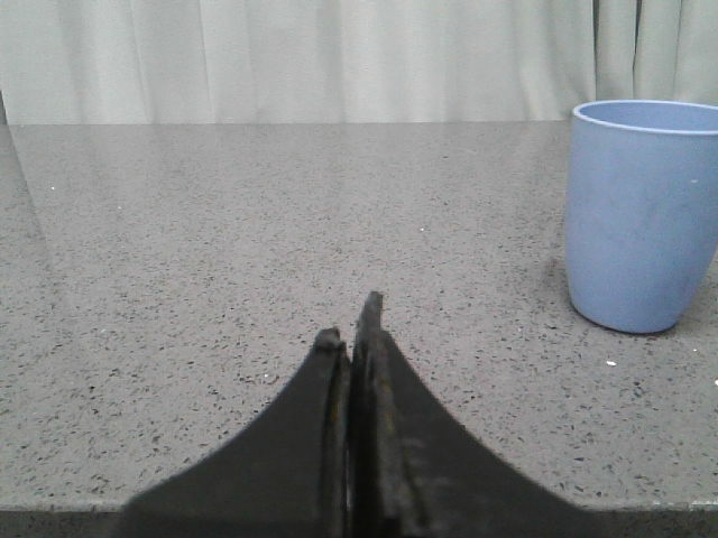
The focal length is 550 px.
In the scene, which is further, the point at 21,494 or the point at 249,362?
the point at 249,362

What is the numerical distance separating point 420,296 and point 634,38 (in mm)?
599

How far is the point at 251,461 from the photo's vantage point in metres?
0.07

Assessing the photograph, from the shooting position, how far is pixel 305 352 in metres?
0.27

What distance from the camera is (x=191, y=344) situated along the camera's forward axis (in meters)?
0.28

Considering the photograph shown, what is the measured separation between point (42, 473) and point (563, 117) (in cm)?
73.5

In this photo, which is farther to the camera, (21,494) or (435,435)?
(21,494)

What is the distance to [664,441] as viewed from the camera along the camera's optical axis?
0.697 ft

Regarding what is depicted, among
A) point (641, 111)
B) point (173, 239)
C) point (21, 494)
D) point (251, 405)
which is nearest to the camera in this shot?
point (21, 494)

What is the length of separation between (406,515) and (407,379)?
0.03m

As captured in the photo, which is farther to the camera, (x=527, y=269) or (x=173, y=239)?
(x=173, y=239)

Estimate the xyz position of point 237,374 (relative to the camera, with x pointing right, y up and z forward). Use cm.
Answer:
(-5.6, -6.0, 25.4)

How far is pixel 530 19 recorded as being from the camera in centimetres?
71.4

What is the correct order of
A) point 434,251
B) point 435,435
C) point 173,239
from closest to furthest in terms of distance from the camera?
point 435,435
point 434,251
point 173,239

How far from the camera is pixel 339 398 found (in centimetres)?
9.5

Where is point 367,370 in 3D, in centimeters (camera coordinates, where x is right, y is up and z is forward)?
(0.1, -2.3, 10.0)

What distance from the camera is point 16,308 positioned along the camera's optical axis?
0.31 meters

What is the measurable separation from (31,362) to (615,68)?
29.16 inches

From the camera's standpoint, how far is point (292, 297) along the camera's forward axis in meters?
0.32

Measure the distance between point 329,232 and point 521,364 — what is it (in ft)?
0.63

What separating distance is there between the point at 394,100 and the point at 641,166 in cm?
55.4

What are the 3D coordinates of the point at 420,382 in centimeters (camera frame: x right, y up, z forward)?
(1.0, -2.4, 9.4)

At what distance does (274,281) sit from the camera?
338mm
